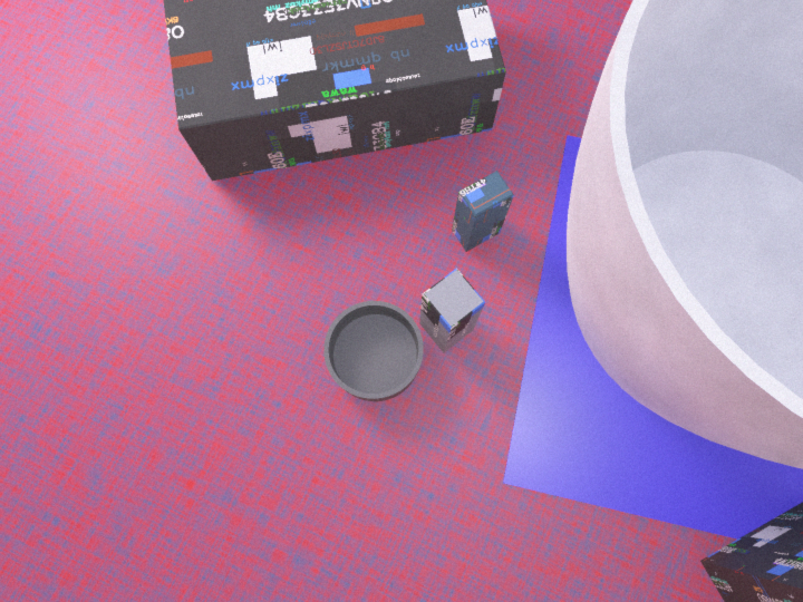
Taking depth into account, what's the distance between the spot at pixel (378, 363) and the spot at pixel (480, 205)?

About 10 centimeters

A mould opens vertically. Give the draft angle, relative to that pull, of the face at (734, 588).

About 0 deg

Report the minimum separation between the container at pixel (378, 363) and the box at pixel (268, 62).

About 10 centimeters

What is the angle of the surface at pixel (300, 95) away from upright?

About 90 deg

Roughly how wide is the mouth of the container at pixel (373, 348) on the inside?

About 5 centimeters

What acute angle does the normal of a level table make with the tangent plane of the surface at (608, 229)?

About 2 deg

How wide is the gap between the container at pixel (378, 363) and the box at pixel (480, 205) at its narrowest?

About 6 centimeters

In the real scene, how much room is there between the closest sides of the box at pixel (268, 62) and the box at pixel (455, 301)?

About 10 centimeters

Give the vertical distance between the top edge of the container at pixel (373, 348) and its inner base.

About 2 centimeters

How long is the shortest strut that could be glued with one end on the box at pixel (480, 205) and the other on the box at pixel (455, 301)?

About 3 centimeters

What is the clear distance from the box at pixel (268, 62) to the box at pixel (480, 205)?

About 5 centimeters

